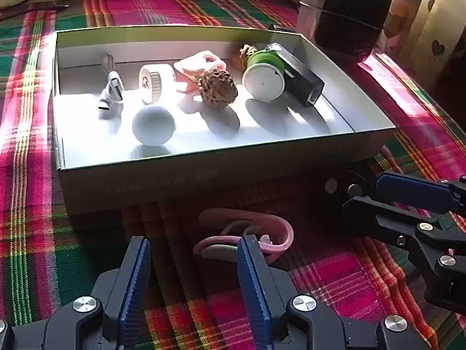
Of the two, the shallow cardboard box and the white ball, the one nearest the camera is the shallow cardboard box.
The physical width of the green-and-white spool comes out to 3 cm.
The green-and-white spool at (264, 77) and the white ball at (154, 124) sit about 11 cm from each other.
